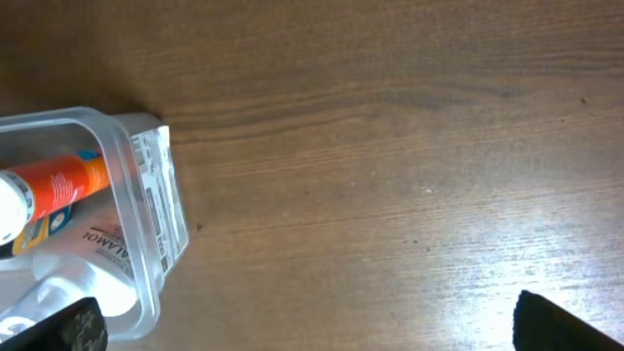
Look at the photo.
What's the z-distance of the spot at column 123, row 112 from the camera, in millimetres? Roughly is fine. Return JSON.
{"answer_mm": 301}

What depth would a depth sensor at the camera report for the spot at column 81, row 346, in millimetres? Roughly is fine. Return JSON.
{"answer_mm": 84}

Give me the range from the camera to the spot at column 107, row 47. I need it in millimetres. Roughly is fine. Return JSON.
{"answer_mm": 291}

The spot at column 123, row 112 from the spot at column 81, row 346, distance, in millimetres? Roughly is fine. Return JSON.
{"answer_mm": 251}

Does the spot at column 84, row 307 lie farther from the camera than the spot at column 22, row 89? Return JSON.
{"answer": false}

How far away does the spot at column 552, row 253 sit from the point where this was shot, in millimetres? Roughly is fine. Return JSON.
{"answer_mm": 317}

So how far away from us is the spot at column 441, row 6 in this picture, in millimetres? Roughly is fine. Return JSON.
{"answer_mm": 278}

